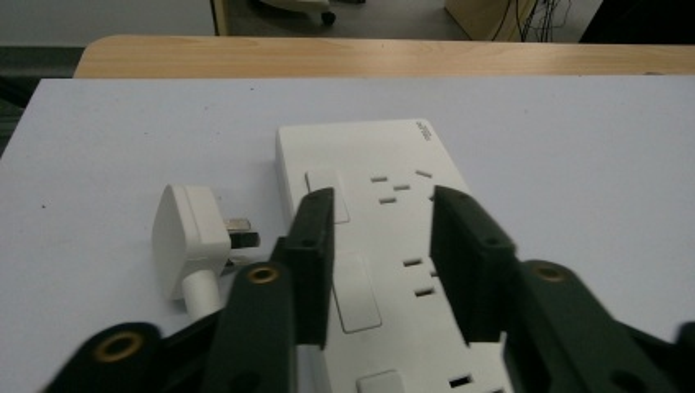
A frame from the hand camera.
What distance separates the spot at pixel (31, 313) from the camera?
0.133 m

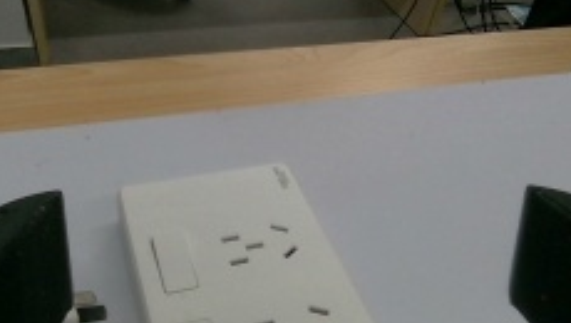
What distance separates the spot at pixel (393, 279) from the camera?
0.265 m

